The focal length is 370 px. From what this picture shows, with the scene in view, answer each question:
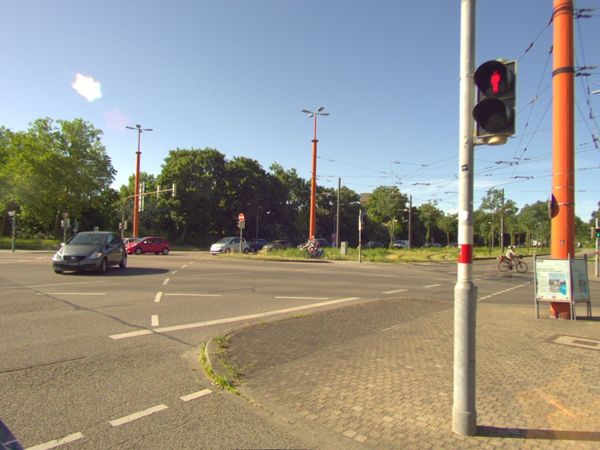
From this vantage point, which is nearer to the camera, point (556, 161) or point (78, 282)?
point (556, 161)

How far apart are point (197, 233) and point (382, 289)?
43439mm

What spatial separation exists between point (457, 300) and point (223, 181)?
43010 millimetres

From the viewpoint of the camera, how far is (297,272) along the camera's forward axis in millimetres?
19128

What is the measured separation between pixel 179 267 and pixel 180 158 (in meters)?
36.9

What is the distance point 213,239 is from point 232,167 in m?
10.8

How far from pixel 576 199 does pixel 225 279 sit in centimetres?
1100

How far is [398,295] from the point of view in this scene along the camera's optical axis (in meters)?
11.9

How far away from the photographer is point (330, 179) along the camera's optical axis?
106 feet

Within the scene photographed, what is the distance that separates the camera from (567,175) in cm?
855

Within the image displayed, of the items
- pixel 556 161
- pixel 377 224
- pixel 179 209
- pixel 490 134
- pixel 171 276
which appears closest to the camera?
pixel 490 134

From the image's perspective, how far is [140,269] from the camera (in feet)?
58.1

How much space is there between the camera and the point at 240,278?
15.0m

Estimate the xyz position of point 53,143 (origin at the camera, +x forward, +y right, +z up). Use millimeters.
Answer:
(49159, -33748, 10879)

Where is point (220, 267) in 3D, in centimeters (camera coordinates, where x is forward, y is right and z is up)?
(2058, -445, -228)

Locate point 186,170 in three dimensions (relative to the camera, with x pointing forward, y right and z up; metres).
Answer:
(46.37, -14.43, 6.66)

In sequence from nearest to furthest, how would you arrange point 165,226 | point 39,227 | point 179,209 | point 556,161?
point 556,161
point 179,209
point 165,226
point 39,227

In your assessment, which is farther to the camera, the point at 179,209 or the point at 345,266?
the point at 179,209

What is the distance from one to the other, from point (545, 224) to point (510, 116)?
76.8m

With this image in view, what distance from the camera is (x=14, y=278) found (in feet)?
41.1

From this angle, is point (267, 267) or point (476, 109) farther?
point (267, 267)

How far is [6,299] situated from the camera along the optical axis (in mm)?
8609

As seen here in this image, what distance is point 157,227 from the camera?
1863 inches
